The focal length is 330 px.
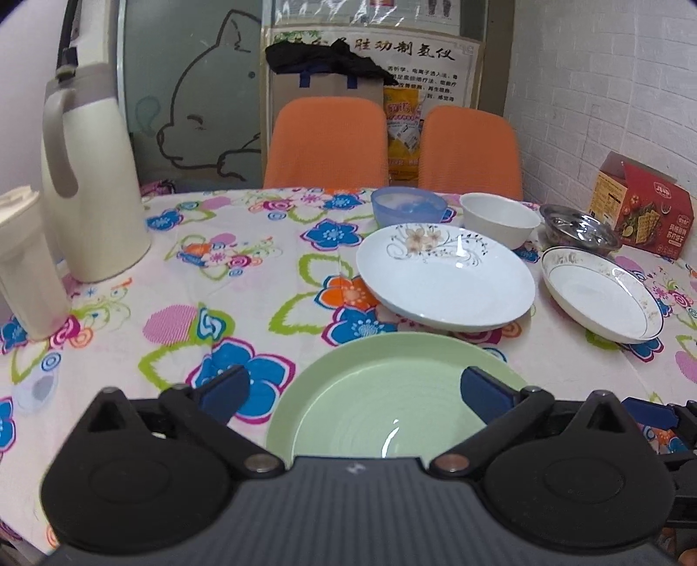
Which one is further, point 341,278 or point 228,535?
point 341,278

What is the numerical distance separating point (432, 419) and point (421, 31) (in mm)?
1457

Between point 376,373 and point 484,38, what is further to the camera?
point 484,38

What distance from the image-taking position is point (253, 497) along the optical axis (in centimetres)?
4.8

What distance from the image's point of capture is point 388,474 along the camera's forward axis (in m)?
0.06

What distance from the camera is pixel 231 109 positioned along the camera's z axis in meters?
1.24

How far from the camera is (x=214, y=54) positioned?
3.478ft

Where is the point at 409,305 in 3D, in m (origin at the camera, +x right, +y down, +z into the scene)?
(0.045, 0.015, 0.296)

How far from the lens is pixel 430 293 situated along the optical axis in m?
0.32

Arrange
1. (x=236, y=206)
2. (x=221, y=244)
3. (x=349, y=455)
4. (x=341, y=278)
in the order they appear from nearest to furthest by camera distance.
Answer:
1. (x=349, y=455)
2. (x=341, y=278)
3. (x=221, y=244)
4. (x=236, y=206)

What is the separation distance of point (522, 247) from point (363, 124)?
25.65 inches

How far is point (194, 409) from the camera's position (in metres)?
0.08

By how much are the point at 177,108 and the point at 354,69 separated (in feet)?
2.88

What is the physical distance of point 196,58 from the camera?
3.475 ft

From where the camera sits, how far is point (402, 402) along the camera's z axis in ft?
0.69

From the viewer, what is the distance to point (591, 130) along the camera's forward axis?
712mm

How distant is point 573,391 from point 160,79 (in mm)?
1791

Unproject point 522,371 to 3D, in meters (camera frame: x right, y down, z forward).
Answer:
(0.133, 0.067, 0.235)

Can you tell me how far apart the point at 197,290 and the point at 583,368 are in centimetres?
37.6

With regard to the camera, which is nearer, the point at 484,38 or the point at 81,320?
the point at 81,320

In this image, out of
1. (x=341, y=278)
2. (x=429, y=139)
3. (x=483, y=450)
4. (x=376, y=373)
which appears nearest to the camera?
(x=483, y=450)

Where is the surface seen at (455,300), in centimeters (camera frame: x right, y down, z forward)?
(9.4, 1.0, 30.8)

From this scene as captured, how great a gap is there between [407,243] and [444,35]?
1266mm
